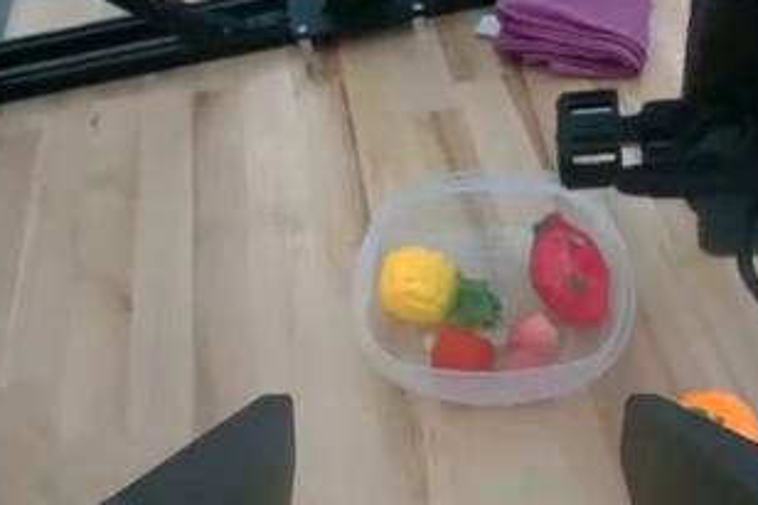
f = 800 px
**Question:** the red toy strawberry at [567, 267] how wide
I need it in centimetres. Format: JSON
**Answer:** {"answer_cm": 4.9}

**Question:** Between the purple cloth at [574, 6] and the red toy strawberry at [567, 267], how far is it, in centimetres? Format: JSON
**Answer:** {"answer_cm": 29.1}

